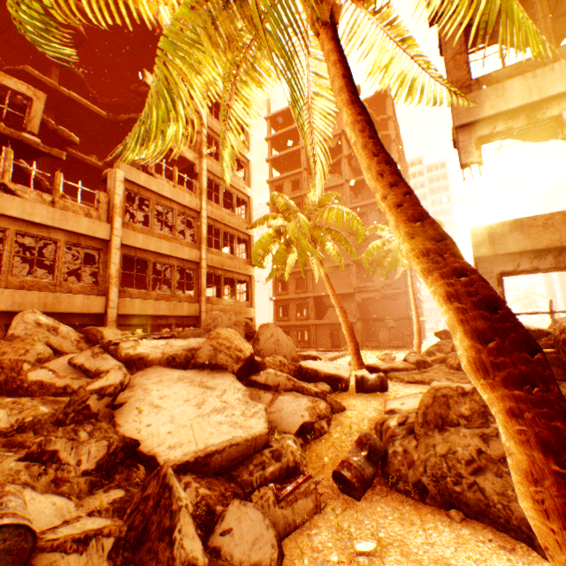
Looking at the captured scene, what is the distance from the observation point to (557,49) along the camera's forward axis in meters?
5.71

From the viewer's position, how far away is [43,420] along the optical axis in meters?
4.46

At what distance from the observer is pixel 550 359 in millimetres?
5195

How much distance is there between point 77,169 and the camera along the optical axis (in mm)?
17031

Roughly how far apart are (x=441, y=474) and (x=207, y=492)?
3391 mm

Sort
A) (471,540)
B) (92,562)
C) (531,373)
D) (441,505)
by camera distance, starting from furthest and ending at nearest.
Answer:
1. (441,505)
2. (471,540)
3. (92,562)
4. (531,373)

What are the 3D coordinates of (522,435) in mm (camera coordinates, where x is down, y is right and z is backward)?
(651, 1021, -1208)

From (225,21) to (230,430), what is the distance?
6.04 m

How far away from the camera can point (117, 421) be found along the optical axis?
527 cm

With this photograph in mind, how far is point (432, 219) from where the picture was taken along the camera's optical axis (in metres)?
1.95

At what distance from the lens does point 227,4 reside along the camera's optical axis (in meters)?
3.33

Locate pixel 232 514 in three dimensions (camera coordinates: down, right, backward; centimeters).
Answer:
(291, -64, -356)

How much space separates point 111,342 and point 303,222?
9974mm

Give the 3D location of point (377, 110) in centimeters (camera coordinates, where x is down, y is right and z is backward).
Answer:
(-2308, 1264, -3797)

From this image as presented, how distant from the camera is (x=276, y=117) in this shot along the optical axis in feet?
126

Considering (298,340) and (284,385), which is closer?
(284,385)

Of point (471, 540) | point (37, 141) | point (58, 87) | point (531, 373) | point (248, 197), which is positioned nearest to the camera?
point (531, 373)

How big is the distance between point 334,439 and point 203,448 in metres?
2.77

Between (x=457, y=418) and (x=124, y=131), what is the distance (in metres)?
22.8

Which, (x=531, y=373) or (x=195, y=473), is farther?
(x=195, y=473)

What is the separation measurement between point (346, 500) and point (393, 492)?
78 centimetres

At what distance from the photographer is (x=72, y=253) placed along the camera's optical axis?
14125 mm

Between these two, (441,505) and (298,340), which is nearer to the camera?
(441,505)
